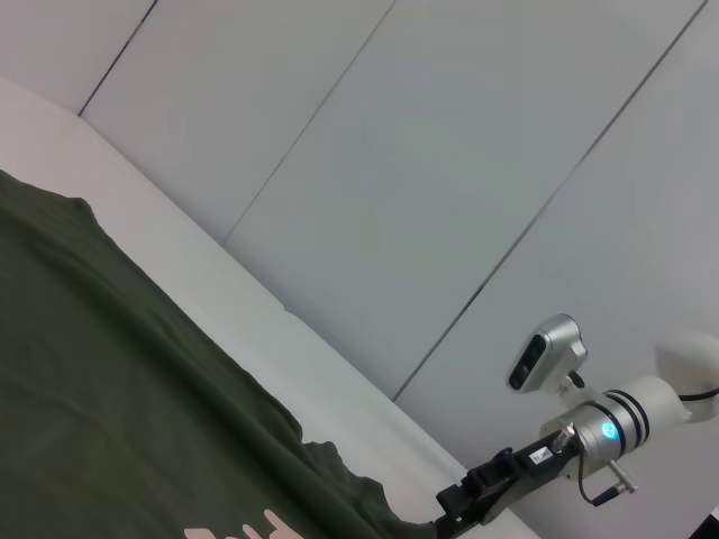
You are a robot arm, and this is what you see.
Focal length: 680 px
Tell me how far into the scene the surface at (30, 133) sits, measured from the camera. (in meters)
That's 0.898 meters.

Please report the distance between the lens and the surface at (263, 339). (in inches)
It's about 31.4 inches away.

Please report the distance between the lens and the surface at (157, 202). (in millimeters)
1040 millimeters or so.

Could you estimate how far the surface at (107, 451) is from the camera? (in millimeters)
That's 391 millimeters.

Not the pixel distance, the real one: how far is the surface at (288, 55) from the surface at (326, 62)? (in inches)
Somewhere around 2.7 inches.

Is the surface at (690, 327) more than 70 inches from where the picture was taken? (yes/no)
No.

